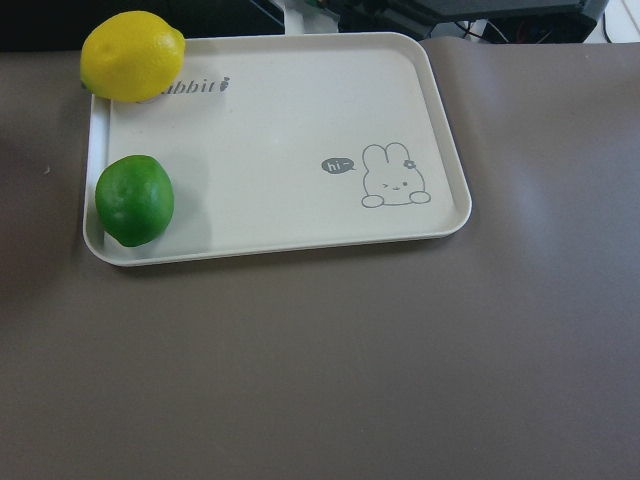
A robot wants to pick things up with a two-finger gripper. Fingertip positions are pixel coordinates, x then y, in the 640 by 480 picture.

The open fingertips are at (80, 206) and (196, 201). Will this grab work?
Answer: Yes

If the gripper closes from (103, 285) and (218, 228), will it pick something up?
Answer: No

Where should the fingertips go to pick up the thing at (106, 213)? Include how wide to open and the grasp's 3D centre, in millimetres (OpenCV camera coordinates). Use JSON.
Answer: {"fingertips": [[89, 234], [187, 181]], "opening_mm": 78, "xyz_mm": [-131, -26, 338]}

